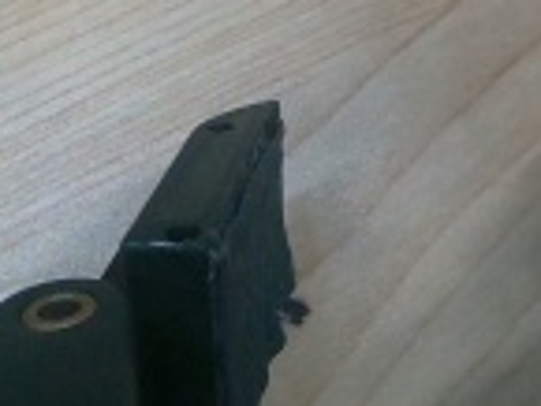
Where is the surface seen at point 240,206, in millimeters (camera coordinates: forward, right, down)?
(76, -2, 0)

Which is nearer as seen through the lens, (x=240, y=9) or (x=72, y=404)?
(x=72, y=404)

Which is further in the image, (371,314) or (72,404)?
(371,314)

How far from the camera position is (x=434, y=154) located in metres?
0.114

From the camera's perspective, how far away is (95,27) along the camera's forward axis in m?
0.126

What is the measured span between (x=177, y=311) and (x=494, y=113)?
6.4cm

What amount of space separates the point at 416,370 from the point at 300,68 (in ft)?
0.154

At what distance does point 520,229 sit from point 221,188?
50mm

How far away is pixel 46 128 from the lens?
120 millimetres

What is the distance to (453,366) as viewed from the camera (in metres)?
0.103

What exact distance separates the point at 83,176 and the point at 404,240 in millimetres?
45

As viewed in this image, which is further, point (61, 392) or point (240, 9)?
point (240, 9)

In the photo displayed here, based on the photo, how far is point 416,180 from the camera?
4.42 inches

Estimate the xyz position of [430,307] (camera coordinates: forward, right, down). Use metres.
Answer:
(0.106, 0.021, 0.014)

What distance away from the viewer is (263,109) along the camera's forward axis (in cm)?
9.4

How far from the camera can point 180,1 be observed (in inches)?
4.99

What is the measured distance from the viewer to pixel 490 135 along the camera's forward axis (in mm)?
114

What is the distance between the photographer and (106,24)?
0.414 ft

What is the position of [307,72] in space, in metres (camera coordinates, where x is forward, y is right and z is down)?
(0.120, 0.006, -0.020)

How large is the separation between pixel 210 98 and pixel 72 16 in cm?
2.6
